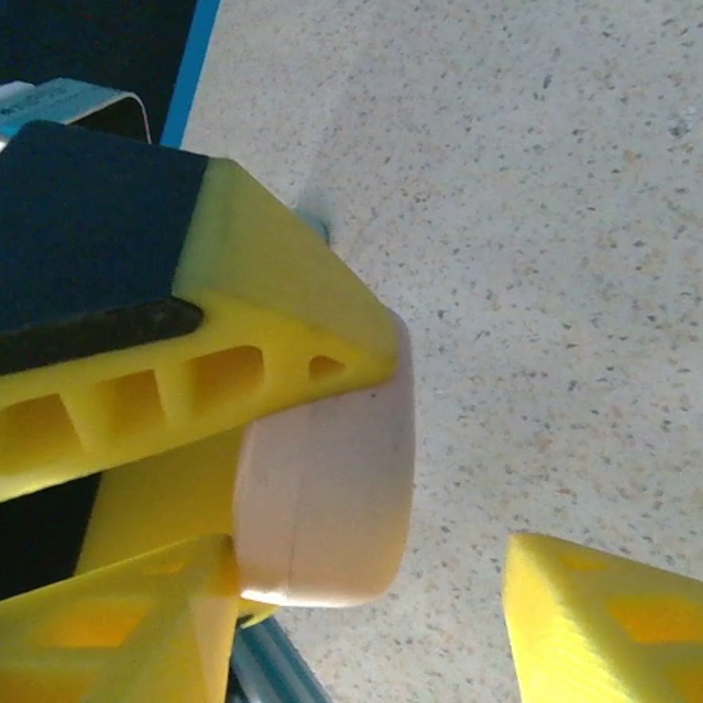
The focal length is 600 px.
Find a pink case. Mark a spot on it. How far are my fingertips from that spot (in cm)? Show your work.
Where the fingertips would meet: at (370, 565), depth ~ 9.3 cm
Pink case: at (327, 492), depth ~ 8.3 cm
Forward = object depth - fingertip depth = 8.3 - 9.3 = -1.0 cm
Right of the fingertips ~ -0.6 cm
Down from the fingertips ~ -1.4 cm
Distance = sqrt(forward**2 + right**2 + down**2) = sqrt((-1.0)**2 + (-0.6)**2 + (-1.4)**2) = 1.8 cm
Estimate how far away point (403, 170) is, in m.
0.302
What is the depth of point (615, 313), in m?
0.205
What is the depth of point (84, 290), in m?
0.066
